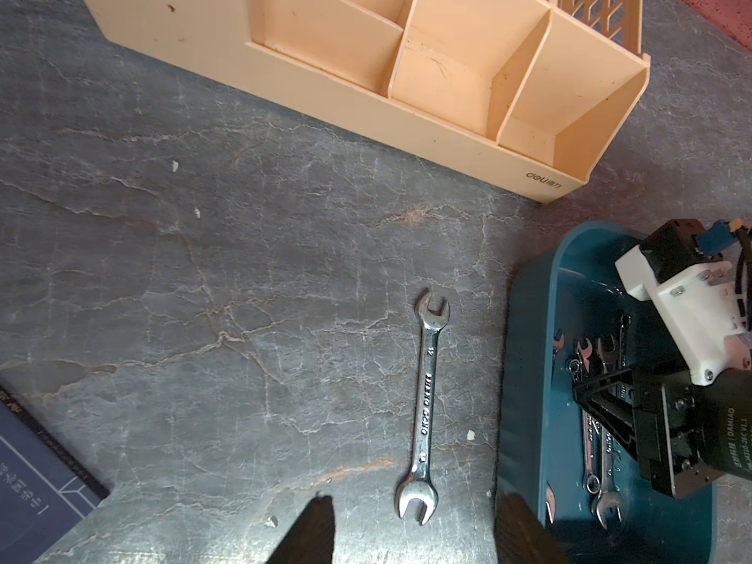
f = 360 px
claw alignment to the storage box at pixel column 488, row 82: right by 0.055 meters / up by 0.108 meters
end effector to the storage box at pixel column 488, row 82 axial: 0.250 meters
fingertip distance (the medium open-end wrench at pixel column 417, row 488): 0.166 meters
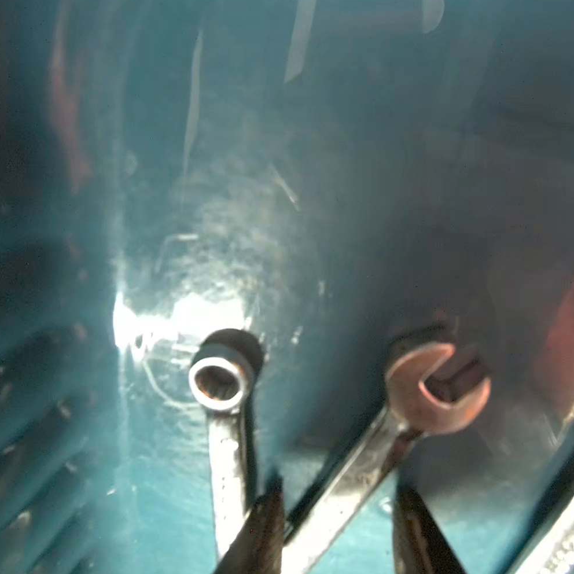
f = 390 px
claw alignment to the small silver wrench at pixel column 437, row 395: right by 0.020 meters / up by 0.038 meters
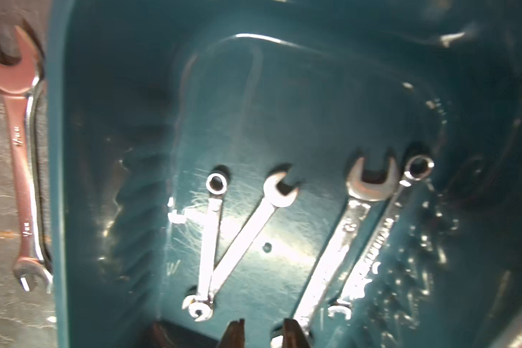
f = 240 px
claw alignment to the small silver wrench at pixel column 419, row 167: right by 0.081 meters / up by 0.045 meters
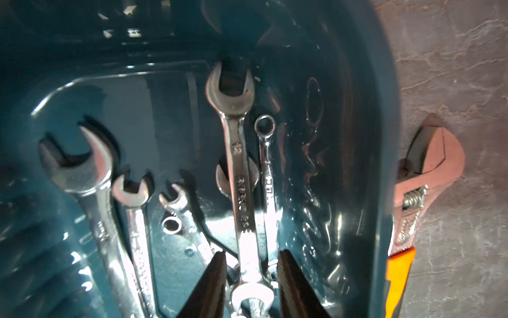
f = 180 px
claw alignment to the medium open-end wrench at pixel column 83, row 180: left by 0.092 meters / up by 0.034 meters
